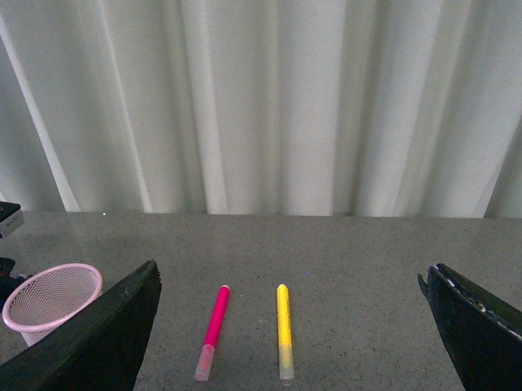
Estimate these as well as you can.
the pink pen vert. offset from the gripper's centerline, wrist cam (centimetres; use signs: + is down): 27.1
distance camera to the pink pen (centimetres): 42.9
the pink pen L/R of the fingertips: left
